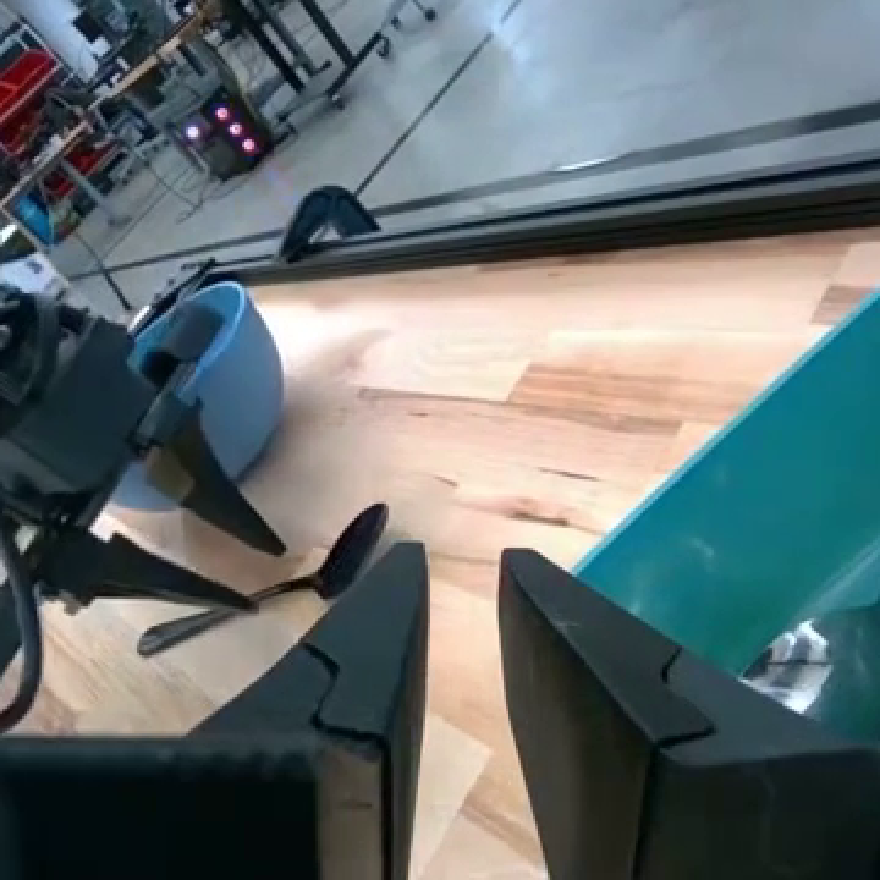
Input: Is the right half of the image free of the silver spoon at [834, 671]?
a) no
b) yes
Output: a) no
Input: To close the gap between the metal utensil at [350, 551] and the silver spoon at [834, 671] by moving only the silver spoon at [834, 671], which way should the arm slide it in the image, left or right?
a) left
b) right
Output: a) left
